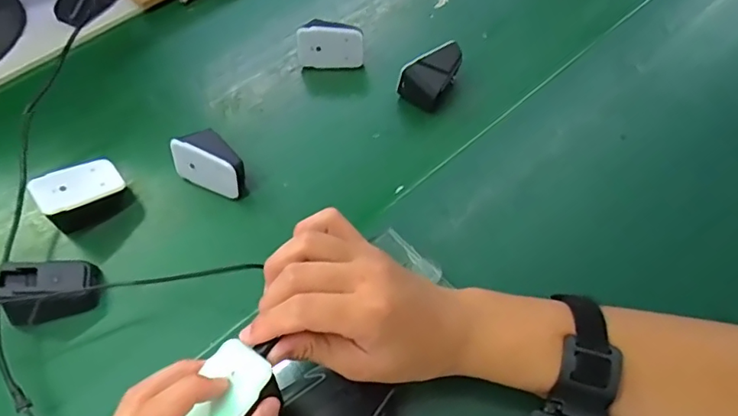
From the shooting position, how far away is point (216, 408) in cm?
29.3

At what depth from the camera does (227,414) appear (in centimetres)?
29.1

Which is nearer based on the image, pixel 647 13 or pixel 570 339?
pixel 570 339

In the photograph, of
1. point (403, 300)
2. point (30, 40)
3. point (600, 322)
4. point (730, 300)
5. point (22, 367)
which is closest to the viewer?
point (403, 300)

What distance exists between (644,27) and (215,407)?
584mm

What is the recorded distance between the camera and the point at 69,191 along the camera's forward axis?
0.453m

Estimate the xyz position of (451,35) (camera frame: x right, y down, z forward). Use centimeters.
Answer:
(9.2, -19.2, 59.5)

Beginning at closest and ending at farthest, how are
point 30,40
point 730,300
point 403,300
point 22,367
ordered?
point 403,300 < point 22,367 < point 730,300 < point 30,40

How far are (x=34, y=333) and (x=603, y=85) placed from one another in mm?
559

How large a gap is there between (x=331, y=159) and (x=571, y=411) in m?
0.291

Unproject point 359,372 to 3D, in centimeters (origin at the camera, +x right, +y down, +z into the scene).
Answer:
(-0.6, 9.9, 32.4)

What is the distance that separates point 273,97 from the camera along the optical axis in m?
0.555

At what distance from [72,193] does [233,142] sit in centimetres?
14.7

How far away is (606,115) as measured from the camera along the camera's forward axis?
0.503m

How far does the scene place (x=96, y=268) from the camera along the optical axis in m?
0.446

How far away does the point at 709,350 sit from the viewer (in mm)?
329

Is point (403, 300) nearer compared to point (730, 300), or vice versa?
point (403, 300)

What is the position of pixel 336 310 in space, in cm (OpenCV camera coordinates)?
(-1.8, 5.7, 29.9)

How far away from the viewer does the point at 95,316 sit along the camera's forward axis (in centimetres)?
43.0

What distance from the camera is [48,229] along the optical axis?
18.71 inches

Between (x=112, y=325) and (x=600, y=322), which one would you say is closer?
(x=600, y=322)

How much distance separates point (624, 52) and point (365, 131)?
298 mm

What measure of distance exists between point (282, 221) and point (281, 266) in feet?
0.507
